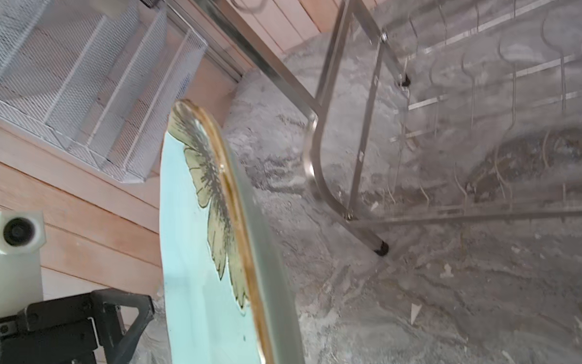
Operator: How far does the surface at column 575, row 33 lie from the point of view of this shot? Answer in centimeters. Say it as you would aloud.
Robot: thirty-three centimetres
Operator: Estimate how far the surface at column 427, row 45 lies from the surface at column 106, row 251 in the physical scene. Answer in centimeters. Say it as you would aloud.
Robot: seventy-two centimetres
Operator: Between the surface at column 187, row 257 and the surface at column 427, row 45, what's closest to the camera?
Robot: the surface at column 187, row 257
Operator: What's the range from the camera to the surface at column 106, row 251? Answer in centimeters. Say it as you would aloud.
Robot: seventy-one centimetres
